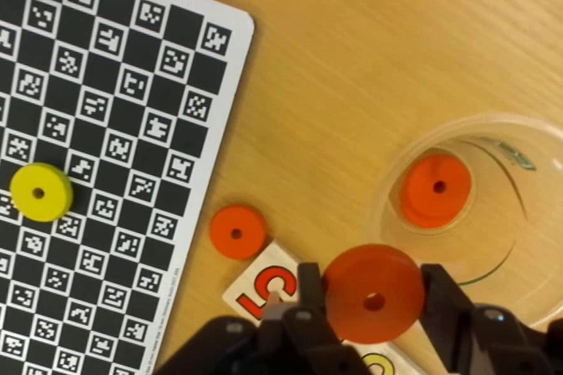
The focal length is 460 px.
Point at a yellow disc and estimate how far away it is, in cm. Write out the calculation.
Position in the image: (28, 184)
Edges: (9, 192), (73, 192)
Size in the image = 73 − 9 = 64 px
Real size ≈ 3.8 cm
Depth = focal length × real size ÷ size in the image = 460 × 3.8 ÷ 64 = 27.3 cm
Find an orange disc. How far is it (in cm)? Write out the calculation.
Position in the image: (374, 268)
Edges: (371, 243), (379, 343)
Size in the image = √((379 − 371)² + (343 − 243)²) = 100 px
Real size ≈ 3.5 cm
Depth = focal length × real size ÷ size in the image = 460 × 3.5 ÷ 100 = 16.1 cm
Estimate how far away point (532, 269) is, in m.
0.297
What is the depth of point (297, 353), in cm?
10.8
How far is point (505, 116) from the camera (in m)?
0.274
